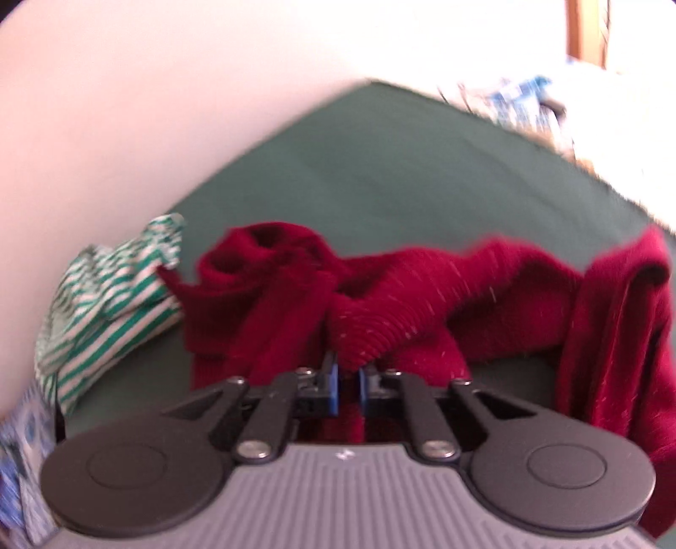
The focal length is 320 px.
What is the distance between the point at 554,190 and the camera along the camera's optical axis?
11.20 inches

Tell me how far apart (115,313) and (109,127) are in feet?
1.013

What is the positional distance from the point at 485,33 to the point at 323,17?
49.2 cm

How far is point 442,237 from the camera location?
0.292m

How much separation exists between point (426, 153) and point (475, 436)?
365 mm

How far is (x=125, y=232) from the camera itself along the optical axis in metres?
0.460

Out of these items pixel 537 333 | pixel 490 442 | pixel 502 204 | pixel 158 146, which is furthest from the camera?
pixel 158 146

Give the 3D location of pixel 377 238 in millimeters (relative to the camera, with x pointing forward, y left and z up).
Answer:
(314, -26, 45)

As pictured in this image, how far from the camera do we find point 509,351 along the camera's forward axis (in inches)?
7.43

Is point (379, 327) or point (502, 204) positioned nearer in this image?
point (379, 327)

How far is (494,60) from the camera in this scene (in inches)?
26.55

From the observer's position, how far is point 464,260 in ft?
0.528

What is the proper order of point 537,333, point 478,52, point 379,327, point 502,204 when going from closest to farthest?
point 379,327
point 537,333
point 502,204
point 478,52

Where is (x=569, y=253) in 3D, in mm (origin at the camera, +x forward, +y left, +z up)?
(244, -203, 28)

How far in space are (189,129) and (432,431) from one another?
0.546 meters

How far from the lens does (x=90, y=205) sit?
0.389 metres

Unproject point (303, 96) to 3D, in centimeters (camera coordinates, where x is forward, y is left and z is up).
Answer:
(51.0, 8.7, 34.4)

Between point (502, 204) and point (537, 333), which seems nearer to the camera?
point (537, 333)

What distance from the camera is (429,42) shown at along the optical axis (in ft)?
1.816

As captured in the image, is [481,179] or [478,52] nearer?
[481,179]

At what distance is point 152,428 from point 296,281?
12.8 centimetres

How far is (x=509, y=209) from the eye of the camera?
28.8cm

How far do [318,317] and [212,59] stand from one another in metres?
0.474
